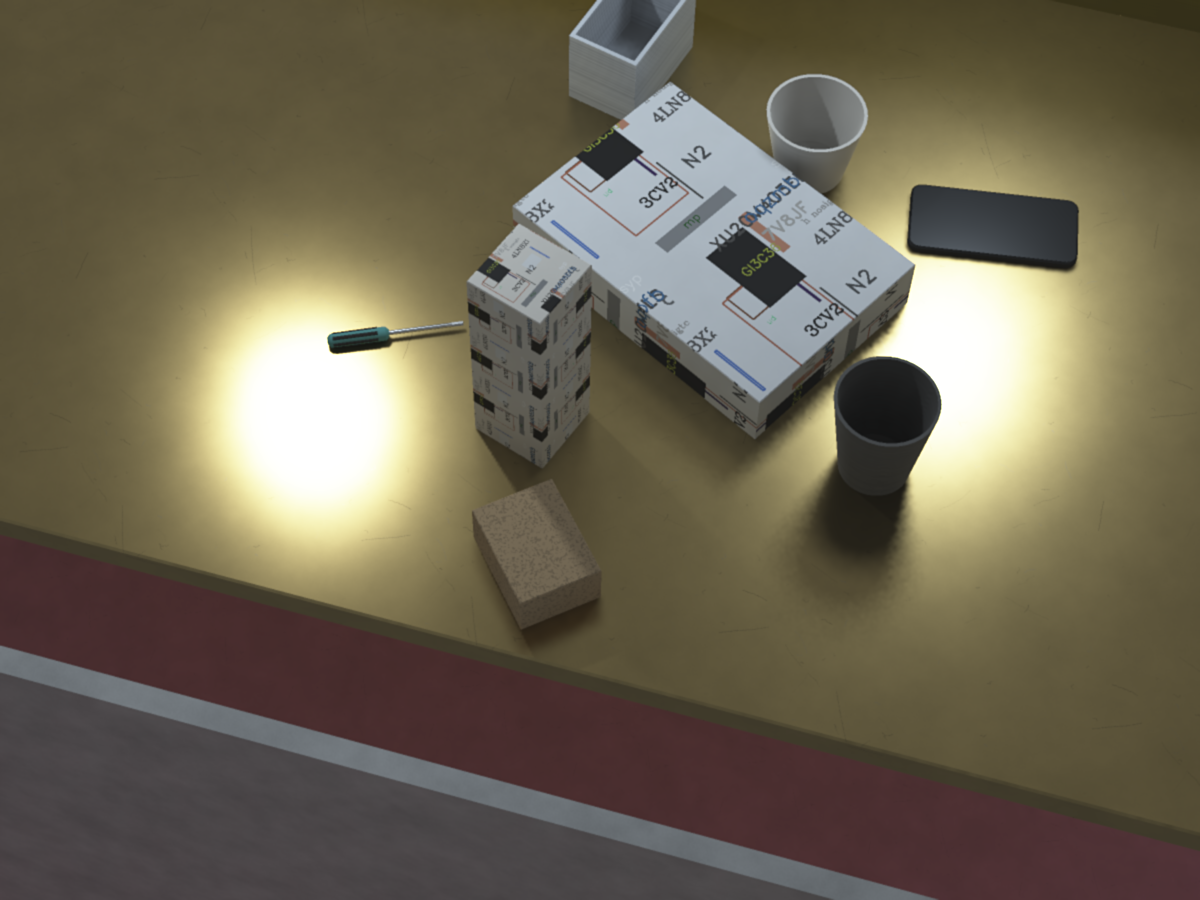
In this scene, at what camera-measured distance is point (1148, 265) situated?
2053mm

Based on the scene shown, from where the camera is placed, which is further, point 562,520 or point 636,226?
point 636,226

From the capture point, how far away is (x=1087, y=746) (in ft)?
5.924

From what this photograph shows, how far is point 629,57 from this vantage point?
217.0 centimetres

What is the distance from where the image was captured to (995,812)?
108.54 inches

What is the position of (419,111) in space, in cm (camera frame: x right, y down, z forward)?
(-16.7, -31.3, 213.6)

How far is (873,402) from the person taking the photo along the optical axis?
191.9cm

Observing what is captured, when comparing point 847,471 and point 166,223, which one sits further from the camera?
point 166,223

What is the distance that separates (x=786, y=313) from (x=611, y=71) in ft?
0.992

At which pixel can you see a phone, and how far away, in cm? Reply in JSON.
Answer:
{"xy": [993, 226], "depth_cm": 206.4}

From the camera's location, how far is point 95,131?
6.950 ft

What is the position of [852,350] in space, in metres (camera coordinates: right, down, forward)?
(0.219, -0.086, 1.997)

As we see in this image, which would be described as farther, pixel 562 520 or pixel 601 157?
pixel 601 157

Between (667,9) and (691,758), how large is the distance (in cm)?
101.1

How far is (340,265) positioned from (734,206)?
13.85 inches

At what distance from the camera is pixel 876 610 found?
1.867 m

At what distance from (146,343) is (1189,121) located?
974 millimetres

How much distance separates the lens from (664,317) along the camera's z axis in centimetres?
194.6
